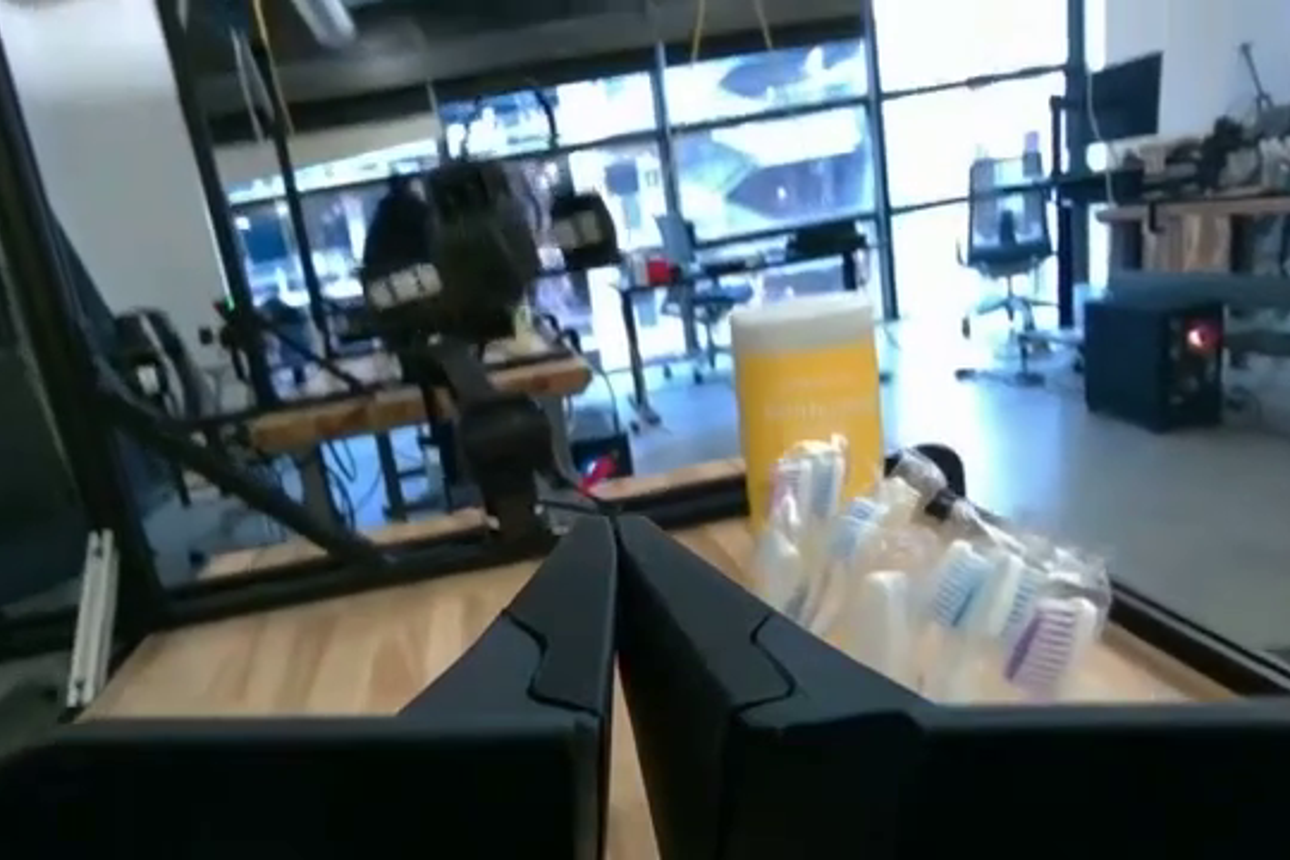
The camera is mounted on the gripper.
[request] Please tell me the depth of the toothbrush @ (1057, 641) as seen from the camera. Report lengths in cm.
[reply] 23.6 centimetres.
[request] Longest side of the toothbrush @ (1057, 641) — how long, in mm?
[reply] 34 millimetres.
